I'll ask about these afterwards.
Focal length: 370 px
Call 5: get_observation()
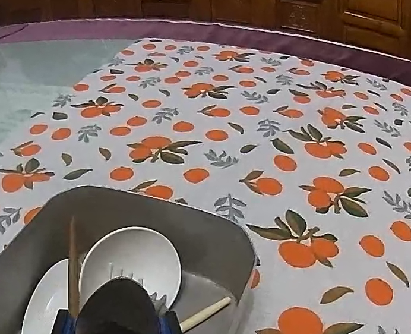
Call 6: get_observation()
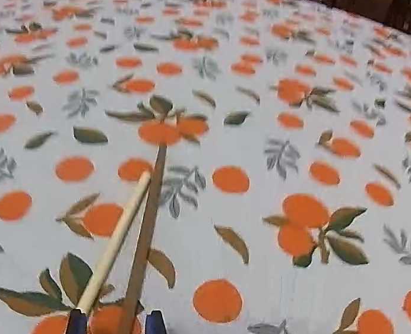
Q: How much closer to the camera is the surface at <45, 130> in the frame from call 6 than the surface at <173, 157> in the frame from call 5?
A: 10.8 cm
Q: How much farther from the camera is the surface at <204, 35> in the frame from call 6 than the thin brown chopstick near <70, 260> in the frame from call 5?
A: 16.5 cm
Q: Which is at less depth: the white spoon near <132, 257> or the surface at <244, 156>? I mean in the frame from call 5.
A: the white spoon near <132, 257>
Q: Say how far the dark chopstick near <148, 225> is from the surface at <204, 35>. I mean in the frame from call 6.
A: 24.4 cm
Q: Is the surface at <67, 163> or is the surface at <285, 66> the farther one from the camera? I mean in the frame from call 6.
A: the surface at <285, 66>
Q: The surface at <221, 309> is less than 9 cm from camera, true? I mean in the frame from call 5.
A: no
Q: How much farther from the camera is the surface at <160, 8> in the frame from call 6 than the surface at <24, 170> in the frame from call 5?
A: 9.8 cm
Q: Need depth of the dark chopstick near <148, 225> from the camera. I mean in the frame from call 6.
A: 17.4 cm
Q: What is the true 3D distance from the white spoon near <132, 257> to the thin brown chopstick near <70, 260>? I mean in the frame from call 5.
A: 3.5 cm
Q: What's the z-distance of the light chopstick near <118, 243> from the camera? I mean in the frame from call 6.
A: 16.3 cm
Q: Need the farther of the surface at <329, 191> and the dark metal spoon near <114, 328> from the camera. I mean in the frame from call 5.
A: the surface at <329, 191>
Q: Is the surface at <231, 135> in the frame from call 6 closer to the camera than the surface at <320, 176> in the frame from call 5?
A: yes
